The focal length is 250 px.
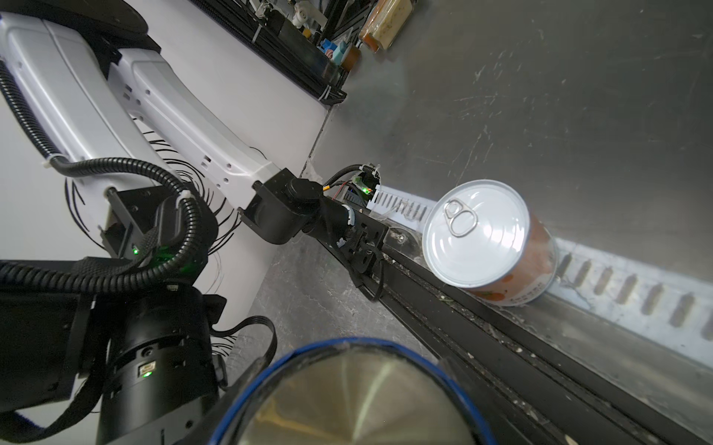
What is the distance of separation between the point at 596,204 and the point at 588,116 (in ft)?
0.242

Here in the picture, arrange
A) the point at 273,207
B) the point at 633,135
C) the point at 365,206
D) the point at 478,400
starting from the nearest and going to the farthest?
1. the point at 478,400
2. the point at 633,135
3. the point at 273,207
4. the point at 365,206

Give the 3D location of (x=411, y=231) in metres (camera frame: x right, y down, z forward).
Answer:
(0.070, 0.008, 0.305)

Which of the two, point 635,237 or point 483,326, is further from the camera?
point 483,326

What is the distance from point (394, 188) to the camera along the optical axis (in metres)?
0.358

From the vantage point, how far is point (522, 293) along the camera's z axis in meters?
0.179

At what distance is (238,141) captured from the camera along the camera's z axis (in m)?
0.308

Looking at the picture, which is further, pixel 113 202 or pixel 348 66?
pixel 348 66

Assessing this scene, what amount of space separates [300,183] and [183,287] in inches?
6.86

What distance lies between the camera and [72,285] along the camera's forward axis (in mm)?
143

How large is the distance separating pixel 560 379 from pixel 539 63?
0.873 feet

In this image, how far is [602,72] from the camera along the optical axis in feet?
0.671

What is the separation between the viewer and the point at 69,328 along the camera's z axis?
0.137 metres

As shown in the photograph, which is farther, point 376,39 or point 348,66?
point 348,66

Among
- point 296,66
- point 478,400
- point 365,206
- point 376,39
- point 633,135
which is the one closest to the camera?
point 478,400

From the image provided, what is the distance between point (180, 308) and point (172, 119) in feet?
0.680

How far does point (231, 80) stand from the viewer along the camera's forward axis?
546 millimetres

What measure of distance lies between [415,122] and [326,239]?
21.3cm

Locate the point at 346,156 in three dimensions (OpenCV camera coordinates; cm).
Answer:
(-1.6, -13.0, 50.2)

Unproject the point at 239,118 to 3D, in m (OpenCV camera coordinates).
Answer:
(-0.263, -0.230, 0.571)

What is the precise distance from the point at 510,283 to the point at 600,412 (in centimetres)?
8.3

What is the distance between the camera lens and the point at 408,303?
11.18 inches

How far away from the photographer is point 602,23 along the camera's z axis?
0.712 feet
